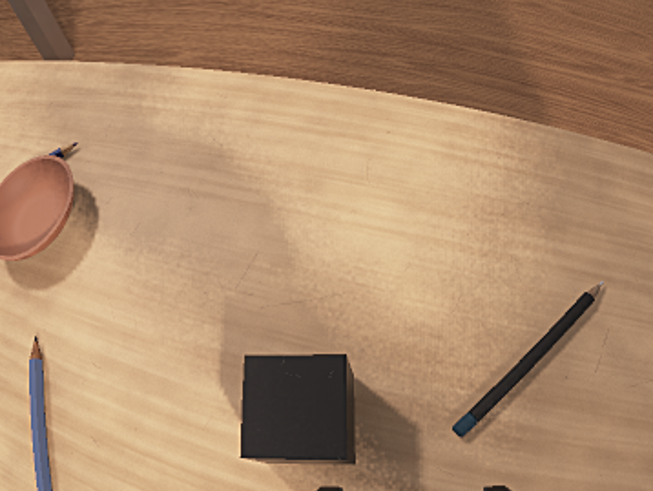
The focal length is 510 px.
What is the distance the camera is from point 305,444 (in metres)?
0.197

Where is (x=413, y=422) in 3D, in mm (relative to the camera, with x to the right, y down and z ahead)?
(42, 88, 238)

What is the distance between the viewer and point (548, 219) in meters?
0.280

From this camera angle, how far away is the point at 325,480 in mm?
230

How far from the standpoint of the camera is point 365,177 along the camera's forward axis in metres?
0.308

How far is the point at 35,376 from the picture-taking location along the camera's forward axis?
0.867ft

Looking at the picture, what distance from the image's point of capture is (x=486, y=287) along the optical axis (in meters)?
0.266

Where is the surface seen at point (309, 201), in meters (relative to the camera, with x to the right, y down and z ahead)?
(-0.011, -0.026, 0.304)

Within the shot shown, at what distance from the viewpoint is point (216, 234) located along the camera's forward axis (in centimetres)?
30.2

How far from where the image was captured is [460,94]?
1.144 m
